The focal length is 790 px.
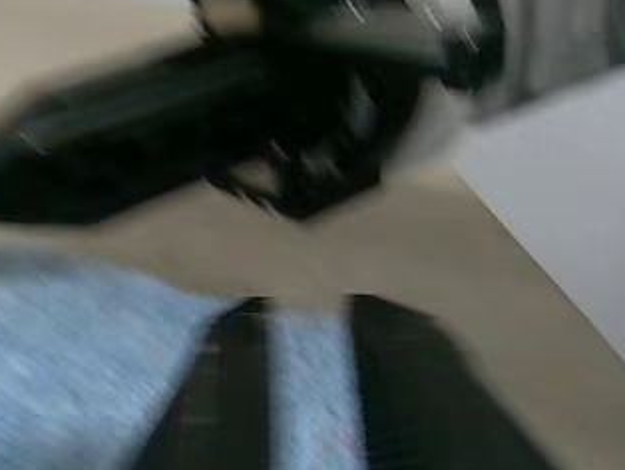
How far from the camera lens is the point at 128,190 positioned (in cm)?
16.4

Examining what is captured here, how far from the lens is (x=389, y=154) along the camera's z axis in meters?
0.185

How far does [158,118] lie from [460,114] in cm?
7.2

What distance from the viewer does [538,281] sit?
0.322m

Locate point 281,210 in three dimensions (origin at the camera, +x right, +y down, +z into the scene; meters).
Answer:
(-0.009, -0.007, 0.210)

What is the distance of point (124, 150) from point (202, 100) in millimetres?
20

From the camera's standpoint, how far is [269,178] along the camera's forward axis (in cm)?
19.3

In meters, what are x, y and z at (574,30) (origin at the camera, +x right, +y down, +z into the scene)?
(0.076, -0.060, 0.241)

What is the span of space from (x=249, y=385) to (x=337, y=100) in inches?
4.41

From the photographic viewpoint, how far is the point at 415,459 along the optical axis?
0.069 meters

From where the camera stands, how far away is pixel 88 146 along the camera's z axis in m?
0.148

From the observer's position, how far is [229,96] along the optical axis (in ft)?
0.546

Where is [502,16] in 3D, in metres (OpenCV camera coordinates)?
(0.052, -0.060, 0.224)

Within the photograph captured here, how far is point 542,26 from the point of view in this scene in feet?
0.762

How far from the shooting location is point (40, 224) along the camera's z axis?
0.515 ft
